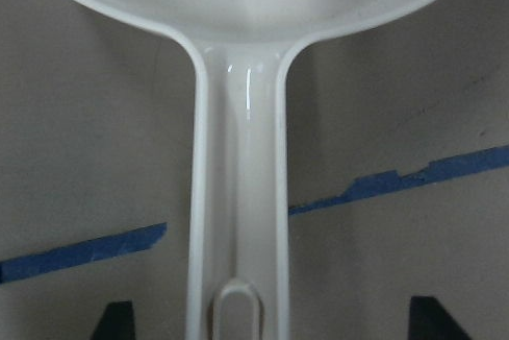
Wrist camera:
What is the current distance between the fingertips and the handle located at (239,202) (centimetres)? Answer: 3.9
